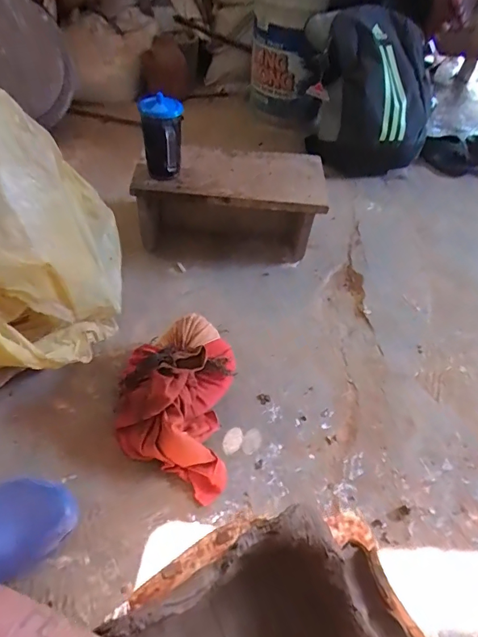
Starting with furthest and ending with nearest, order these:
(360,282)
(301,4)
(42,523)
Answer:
(301,4) > (360,282) > (42,523)

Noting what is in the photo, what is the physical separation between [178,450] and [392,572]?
0.32 metres

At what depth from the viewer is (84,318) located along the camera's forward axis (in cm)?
73.1

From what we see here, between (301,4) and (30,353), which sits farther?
(301,4)

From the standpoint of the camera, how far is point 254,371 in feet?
2.39

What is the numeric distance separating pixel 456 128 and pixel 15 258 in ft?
4.72

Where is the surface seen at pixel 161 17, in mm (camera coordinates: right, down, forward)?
(-254, -986, 1363)

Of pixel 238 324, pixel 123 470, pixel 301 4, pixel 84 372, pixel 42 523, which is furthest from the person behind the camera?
pixel 301 4

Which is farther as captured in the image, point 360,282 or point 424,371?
point 360,282

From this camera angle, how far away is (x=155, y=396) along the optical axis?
0.59m

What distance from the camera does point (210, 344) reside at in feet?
2.20

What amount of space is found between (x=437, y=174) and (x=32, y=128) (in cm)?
109.0

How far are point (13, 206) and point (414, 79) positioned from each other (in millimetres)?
963

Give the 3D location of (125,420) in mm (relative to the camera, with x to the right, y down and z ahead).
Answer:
(-170, 153, 622)

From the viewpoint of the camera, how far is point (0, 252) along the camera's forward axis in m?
0.53

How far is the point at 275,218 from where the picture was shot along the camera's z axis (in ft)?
2.84

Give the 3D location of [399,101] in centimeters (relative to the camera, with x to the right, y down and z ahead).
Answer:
(39.4, -53.2, 101.8)

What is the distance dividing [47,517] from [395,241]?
0.89 m

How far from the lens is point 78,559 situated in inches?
20.45

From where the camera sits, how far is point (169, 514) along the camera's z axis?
564mm

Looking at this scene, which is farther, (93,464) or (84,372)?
(84,372)

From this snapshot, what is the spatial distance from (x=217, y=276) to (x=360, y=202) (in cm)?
47.0

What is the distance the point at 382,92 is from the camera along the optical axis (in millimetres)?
983
